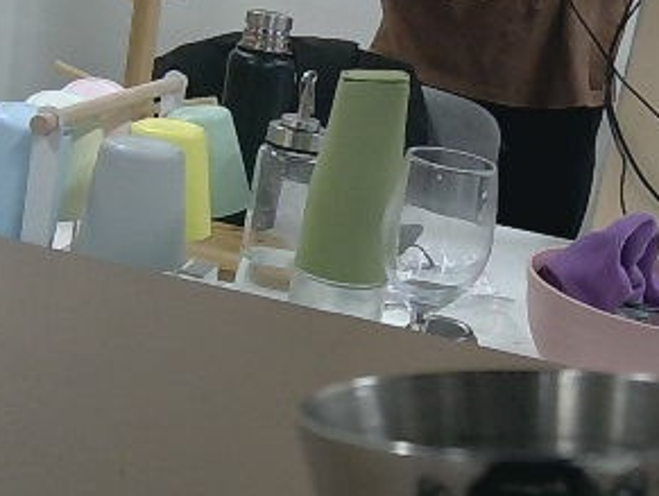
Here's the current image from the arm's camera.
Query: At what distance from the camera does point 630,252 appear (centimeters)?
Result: approx. 81.1 centimeters
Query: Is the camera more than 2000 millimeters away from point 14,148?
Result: no
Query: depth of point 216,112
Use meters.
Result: approx. 0.892 meters
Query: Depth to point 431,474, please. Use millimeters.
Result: approx. 144 millimeters
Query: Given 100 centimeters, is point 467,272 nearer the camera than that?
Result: yes
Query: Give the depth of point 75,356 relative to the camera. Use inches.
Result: approx. 21.8 inches
